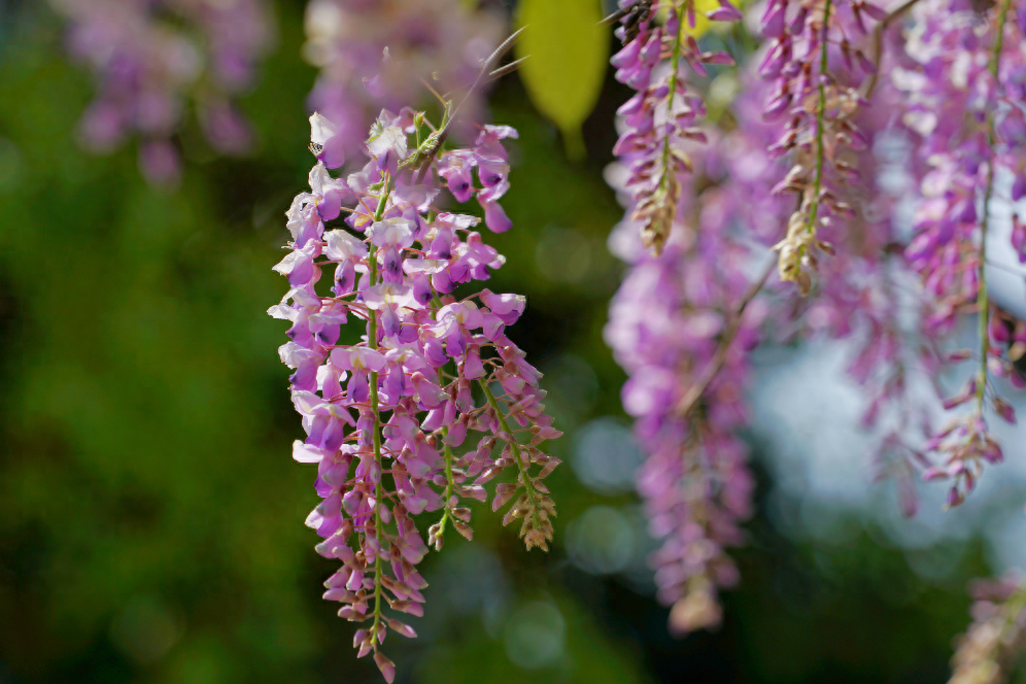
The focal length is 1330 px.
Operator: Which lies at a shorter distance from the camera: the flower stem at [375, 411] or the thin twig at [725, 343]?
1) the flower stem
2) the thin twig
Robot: 1
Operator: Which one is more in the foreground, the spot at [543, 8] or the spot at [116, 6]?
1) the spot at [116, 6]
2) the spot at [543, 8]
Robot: 2
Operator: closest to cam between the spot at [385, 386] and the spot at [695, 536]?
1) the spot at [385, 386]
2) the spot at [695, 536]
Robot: 1
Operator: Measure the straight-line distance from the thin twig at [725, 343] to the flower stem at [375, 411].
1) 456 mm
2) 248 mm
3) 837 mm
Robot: 2
